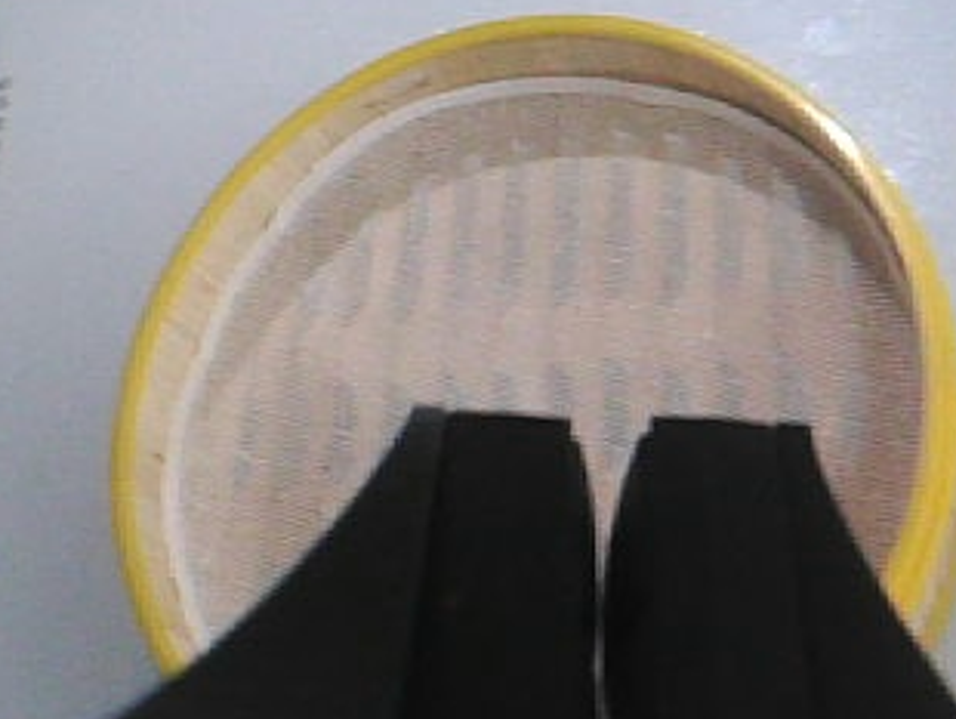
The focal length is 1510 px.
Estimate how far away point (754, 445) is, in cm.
11.1
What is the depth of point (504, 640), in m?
0.086
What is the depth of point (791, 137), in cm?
41.6
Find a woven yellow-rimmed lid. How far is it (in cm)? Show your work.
Position in the image: (581, 217)
Edge pixels: (134, 349), (951, 319)
Size in the image = sqrt((951 - 134)^2 + (349 - 319)^2) = 818 px
Real size ≈ 22.0 cm
Depth = focal length * real size / size in the image = 1510 * 22.0 / 818 = 40.6 cm
